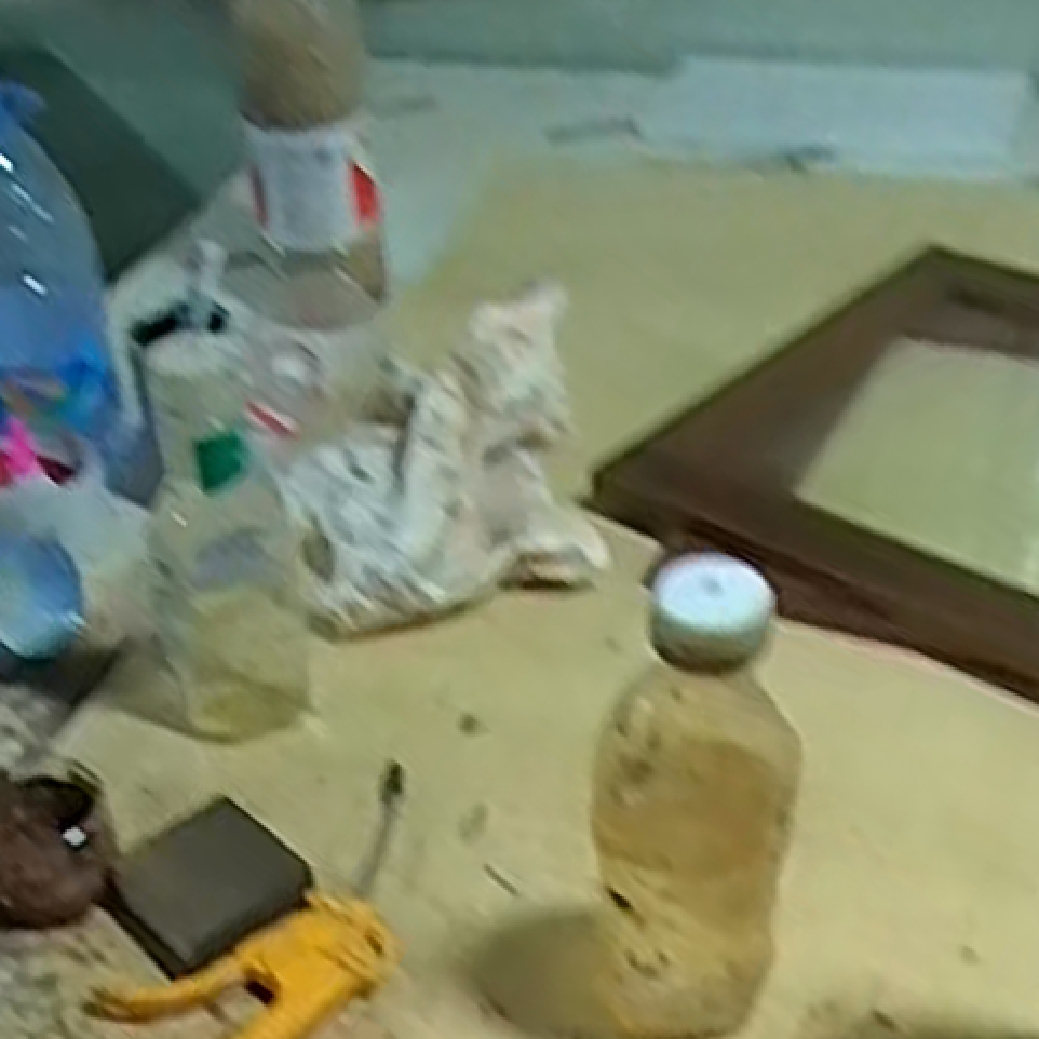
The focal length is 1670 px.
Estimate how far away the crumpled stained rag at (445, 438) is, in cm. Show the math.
Opposite edges: (280, 482), (568, 415)
Real span ~ 16.7 cm
Apparent span = sqrt((568 - 280)**2 + (482 - 415)**2) = 296 px
Distance from the camera = focal length * real span / apparent span = 1670 * 16.7 / 296 = 94.2 cm
